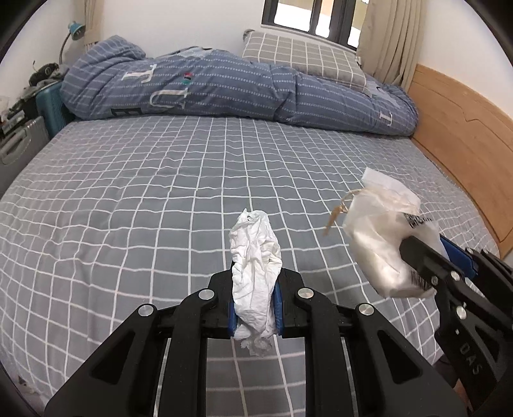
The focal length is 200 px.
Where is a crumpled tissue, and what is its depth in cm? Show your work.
Position in the image: (255, 253)
Opposite edges: (232, 283), (276, 281)
Apparent size = sqrt((276 - 232)^2 + (283 - 281)^2) = 44 px
Actual size ≈ 2.1 cm
Distance = focal length * actual size / apparent size = 200 * 2.1 / 44 = 9.5 cm
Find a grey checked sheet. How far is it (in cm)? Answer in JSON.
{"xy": [135, 199], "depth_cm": 30.9}
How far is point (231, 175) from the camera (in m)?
0.41
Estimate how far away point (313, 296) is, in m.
0.08
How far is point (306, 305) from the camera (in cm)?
7.2
